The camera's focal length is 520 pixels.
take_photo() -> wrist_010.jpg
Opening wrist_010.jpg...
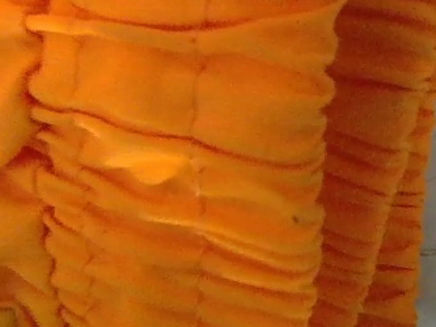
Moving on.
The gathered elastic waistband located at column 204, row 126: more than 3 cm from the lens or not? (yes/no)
Yes.
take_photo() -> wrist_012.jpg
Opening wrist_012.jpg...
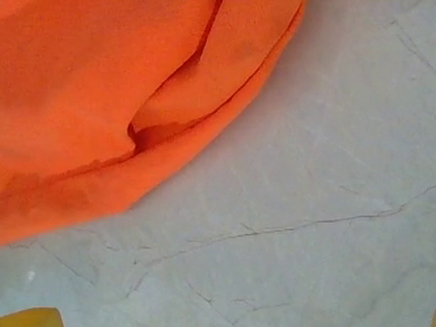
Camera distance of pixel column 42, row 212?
About 27.5 cm.
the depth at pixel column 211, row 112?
About 18.2 cm.
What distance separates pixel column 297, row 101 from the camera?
About 18.0 cm.
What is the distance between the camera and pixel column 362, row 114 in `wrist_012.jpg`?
About 16.3 cm.
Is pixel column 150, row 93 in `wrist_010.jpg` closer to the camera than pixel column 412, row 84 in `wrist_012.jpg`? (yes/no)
Yes.
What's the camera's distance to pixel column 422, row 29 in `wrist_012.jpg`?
About 14.9 cm.
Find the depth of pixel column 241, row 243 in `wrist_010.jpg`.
About 6.7 cm.
